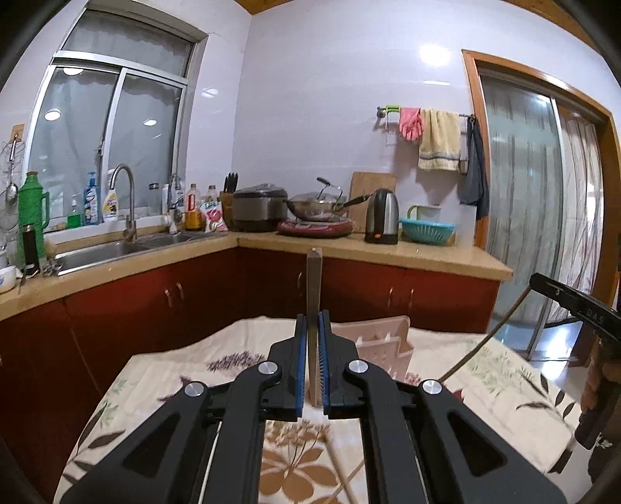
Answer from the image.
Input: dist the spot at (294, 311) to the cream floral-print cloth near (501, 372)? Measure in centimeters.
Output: 81.9
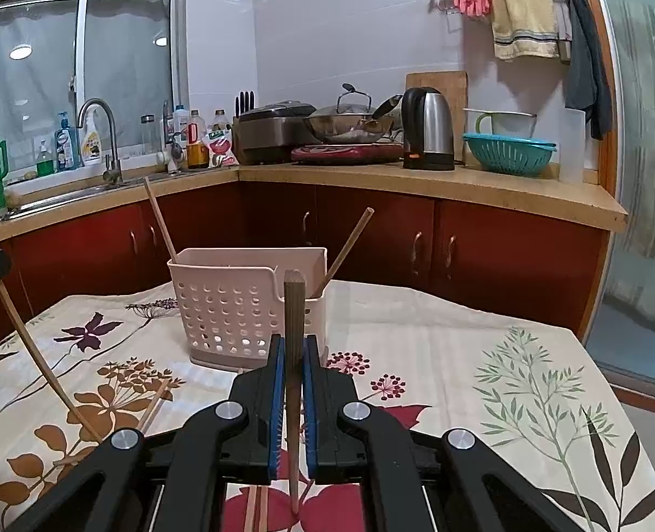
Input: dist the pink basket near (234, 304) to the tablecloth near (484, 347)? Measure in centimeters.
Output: 34.7
